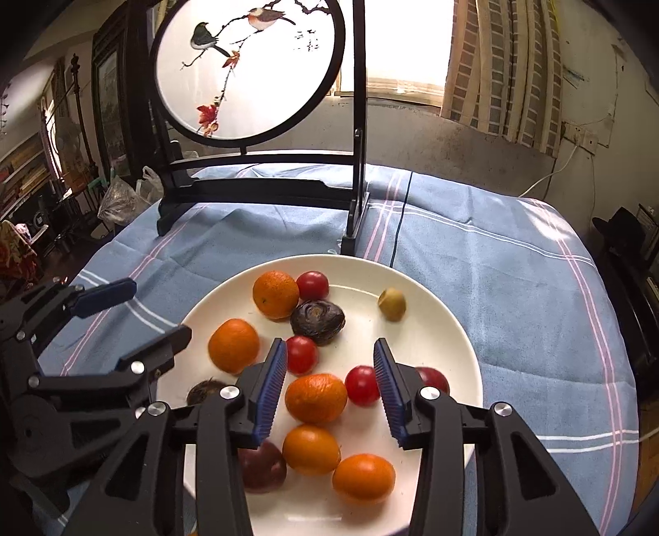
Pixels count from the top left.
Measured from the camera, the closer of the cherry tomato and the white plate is the cherry tomato.
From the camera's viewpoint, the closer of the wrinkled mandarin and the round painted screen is the wrinkled mandarin.
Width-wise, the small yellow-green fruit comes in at 1 inch.
